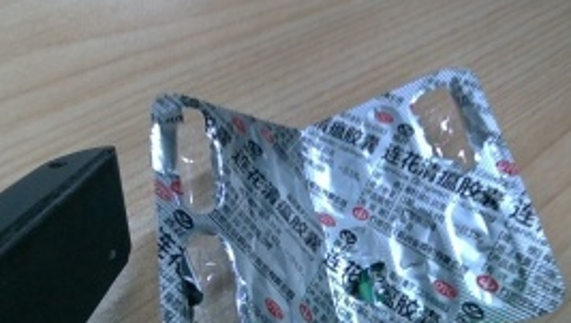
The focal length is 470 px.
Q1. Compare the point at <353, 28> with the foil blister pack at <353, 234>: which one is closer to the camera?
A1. The foil blister pack at <353, 234>.

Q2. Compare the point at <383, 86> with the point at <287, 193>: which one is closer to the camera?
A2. The point at <287, 193>.

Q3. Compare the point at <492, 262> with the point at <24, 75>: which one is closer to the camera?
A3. The point at <492, 262>.

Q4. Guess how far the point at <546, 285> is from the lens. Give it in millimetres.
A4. 82 mm.

